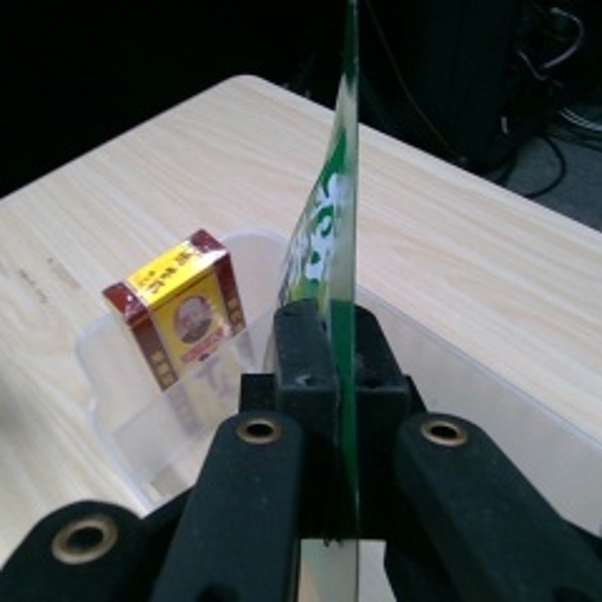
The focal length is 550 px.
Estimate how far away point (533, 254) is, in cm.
40.5
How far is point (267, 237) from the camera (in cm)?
31.5
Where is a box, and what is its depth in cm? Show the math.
Position in the image: (174, 302)
Endpoints: (136, 338), (233, 277)
Span in the image = √((233 − 136)² + (338 − 277)²) = 115 px
True span ≈ 5.7 cm
Distance = focal length × true span ÷ span in the image = 550 × 5.7 ÷ 115 = 27.3 cm
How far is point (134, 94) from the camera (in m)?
1.019
